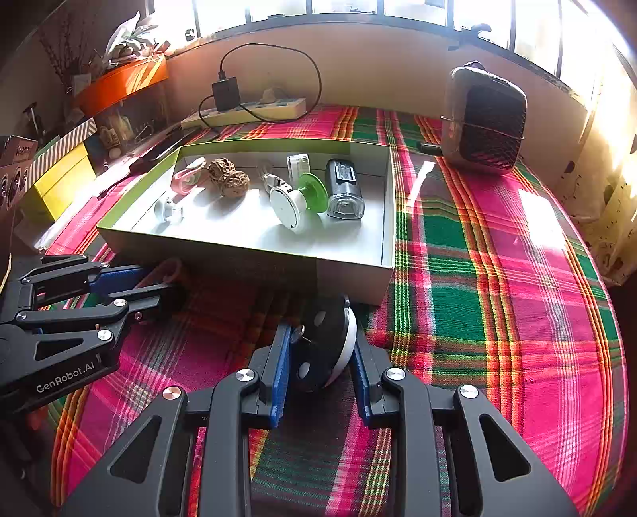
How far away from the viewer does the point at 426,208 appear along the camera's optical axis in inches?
7.78

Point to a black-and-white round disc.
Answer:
(326, 346)

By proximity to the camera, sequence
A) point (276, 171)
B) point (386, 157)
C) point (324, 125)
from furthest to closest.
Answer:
point (324, 125)
point (276, 171)
point (386, 157)

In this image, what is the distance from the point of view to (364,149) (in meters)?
0.207

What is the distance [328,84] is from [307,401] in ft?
1.771

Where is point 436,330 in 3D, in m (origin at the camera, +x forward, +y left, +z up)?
(0.125, -0.068, -0.036)

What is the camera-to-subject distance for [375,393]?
0.070 meters

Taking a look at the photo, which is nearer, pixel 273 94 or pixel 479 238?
pixel 479 238

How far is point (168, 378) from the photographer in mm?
113

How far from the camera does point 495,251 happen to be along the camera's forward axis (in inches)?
6.49

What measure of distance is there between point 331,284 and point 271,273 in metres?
0.033

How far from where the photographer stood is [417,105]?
396mm

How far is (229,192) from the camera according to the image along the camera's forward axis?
7.76 inches

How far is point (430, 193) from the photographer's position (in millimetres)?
212

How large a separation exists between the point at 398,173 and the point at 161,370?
0.269 metres

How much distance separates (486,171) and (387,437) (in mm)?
311

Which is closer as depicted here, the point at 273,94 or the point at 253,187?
the point at 253,187

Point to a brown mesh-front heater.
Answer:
[483, 119]

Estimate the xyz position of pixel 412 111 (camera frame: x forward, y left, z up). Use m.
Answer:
(0.410, -0.201, 0.327)
